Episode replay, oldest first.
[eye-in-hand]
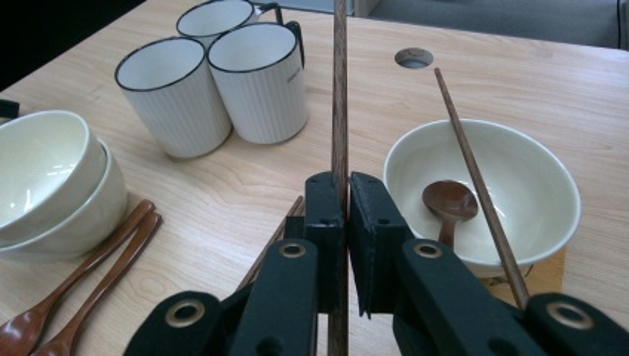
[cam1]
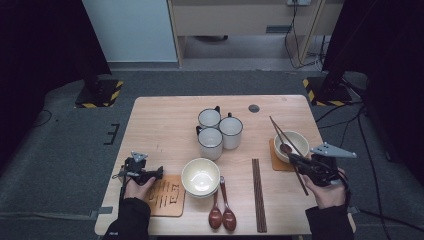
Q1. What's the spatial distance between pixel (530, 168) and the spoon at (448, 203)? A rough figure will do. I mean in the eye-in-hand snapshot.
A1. Approx. 6 centimeters.

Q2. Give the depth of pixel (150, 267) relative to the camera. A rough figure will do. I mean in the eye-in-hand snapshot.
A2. Approx. 28 centimeters.

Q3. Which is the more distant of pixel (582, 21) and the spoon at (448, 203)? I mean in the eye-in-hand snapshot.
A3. Pixel (582, 21).

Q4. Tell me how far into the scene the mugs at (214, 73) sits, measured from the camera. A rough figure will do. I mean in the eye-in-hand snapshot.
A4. Approx. 29 centimeters.

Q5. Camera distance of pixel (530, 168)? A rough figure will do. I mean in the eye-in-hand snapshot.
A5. Approx. 23 centimeters.

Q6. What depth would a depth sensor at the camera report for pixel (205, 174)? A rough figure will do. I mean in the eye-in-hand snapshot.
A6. Approx. 34 centimeters.

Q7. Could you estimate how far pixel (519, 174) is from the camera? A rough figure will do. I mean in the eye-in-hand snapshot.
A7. Approx. 24 centimeters.

